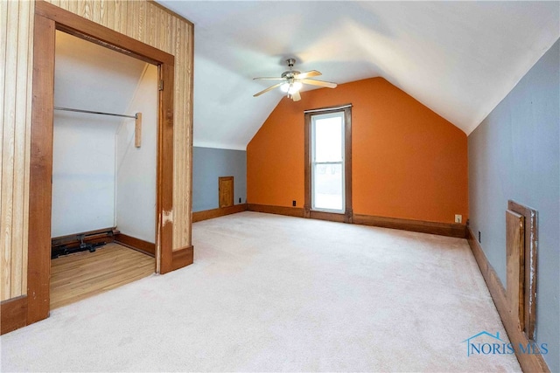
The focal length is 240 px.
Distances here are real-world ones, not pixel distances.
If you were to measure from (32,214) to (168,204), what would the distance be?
903 millimetres

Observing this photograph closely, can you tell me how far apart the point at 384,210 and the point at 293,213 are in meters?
1.81

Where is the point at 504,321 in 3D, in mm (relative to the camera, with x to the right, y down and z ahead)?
(1375, 831, 1482)

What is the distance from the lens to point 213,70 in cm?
358

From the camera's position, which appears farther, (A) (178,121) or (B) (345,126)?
(B) (345,126)

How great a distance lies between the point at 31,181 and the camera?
4.93 ft

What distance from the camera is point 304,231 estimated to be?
3.91m

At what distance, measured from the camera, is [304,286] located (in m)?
1.99

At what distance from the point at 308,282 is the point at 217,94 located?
3300mm

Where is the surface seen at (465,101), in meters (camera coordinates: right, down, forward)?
(1.76, -0.81, 2.30)

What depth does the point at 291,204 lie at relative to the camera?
17.0 feet

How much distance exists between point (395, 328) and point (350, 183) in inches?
124

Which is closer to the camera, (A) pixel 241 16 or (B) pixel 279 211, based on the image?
(A) pixel 241 16

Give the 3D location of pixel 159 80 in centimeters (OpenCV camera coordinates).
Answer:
(-110, -97, 222)

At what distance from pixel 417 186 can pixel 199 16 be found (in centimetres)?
372

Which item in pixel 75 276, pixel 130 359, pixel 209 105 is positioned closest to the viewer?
pixel 130 359

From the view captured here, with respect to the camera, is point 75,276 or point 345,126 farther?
point 345,126

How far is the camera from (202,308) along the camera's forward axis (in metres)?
1.67

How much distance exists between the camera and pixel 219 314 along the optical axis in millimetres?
1596

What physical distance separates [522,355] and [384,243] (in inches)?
81.9

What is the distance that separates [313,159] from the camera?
4.92 metres

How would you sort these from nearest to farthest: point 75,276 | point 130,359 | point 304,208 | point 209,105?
point 130,359
point 75,276
point 209,105
point 304,208

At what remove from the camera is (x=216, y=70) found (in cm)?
361
